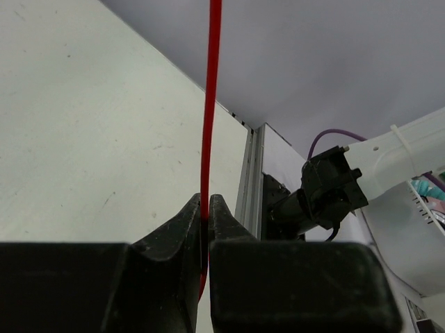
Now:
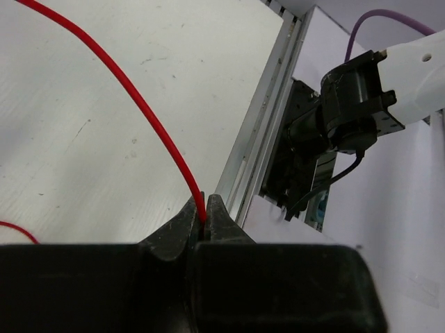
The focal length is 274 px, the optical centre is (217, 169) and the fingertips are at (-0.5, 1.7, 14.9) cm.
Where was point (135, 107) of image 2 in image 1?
[152, 185]
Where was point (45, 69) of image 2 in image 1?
[75, 143]
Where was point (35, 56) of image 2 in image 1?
[67, 131]
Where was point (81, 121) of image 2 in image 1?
[106, 192]
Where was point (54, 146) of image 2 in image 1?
[82, 216]
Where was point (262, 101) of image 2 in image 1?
[244, 190]
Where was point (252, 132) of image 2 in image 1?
[242, 215]
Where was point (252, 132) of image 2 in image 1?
[241, 215]
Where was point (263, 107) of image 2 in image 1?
[245, 194]
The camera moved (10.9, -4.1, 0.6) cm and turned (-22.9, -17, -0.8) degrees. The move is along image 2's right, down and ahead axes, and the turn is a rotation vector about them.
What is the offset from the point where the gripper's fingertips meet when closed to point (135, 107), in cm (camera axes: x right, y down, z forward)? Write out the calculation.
Same point in image 1: (152, 185)
Lens distortion: small
Without the rotation = (152, 185) rotated by (22.9, 17, 0.8) degrees = (235, 71)
Shift in x = 235 - 135 = 100 px
Pixels from centre = 235 - 217 = 18 px
Depth = (focal length × move right - pixels from centre × move ahead) / shift = (274 × 10.9 - 18 × 0.6) / 100 = (2986.6 - 10.8) / 100 = 2975.8 / 100 = 29.8 cm
Right of the camera = (x - centre x) × depth / focal length = (135 - 217) × 29.8 / 274 = -8.9 cm
Down from the camera = (y - centre y) × depth / focal length = (107 - 169) × 29.8 / 274 = -6.7 cm
Offset = (right, down, depth) - fingertips = (-8.9, -6.7, 29.8) - (-0.5, 1.7, 14.9) = (-8.4, -8.4, 14.9) cm
Between the fingers? no
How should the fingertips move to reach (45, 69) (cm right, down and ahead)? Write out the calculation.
Same point in image 1: (75, 143)
Lens distortion: small
Without the rotation = (75, 143) rotated by (22.9, 17, 0.8) degrees = (158, 29)
Shift in x = 158 - 45 = 113 px
Pixels from centre = 158 - 217 = -59 px
Depth = (focal length × move right - pixels from centre × move ahead) / shift = (274 × 10.9 - (-59) × 0.6) / 113 = (2986.6 - (-35.4)) / 113 = 3022 / 113 = 26.7 cm
Right of the camera ≈ -17.0 cm
Down from the camera ≈ -10.0 cm
Offset = (right, down, depth) - fingertips = (-17.0, -10.0, 26.7) - (-0.5, 1.7, 14.9) = (-16.5, -11.7, 11.8) cm
Between the fingers? no
